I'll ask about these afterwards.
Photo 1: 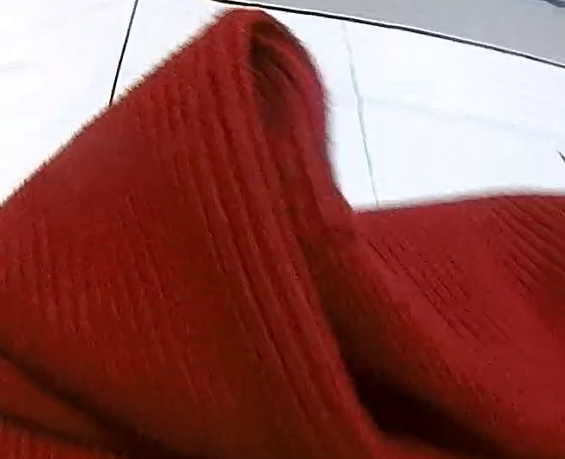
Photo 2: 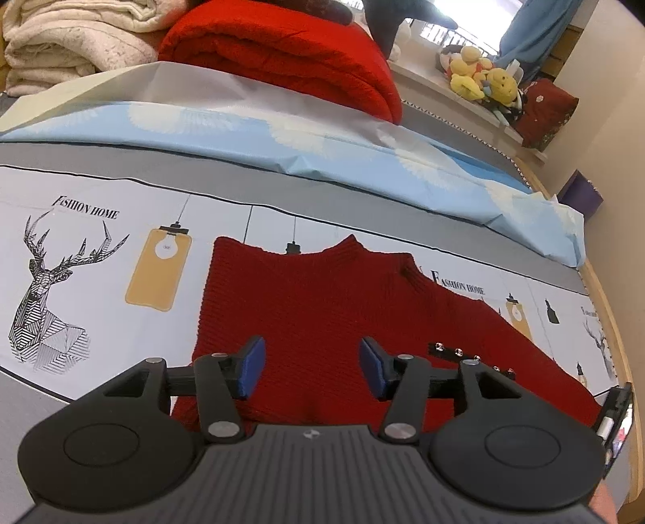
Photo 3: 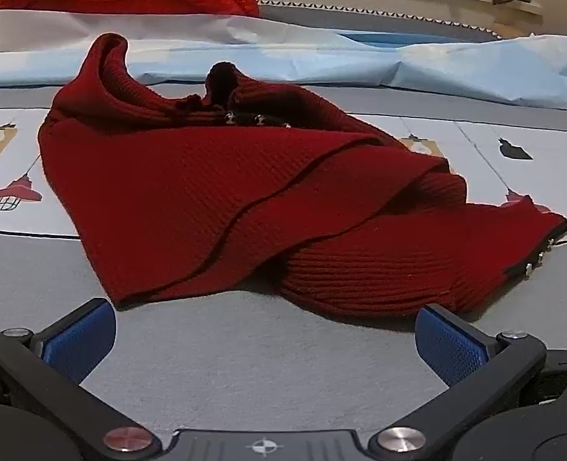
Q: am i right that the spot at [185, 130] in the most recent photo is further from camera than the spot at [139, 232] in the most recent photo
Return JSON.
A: {"estimate": true}
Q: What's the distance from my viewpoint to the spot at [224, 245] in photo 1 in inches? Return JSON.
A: {"estimate_in": 6.0}
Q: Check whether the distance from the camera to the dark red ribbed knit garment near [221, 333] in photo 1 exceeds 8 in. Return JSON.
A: {"estimate": false}
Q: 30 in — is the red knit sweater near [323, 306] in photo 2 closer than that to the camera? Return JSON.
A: {"estimate": true}
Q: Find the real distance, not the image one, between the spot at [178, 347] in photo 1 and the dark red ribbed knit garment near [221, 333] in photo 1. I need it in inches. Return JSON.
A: {"estimate_in": 0.5}
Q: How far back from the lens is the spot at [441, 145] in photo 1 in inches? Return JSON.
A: {"estimate_in": 13.7}
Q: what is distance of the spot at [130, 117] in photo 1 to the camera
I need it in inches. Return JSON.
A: {"estimate_in": 6.6}
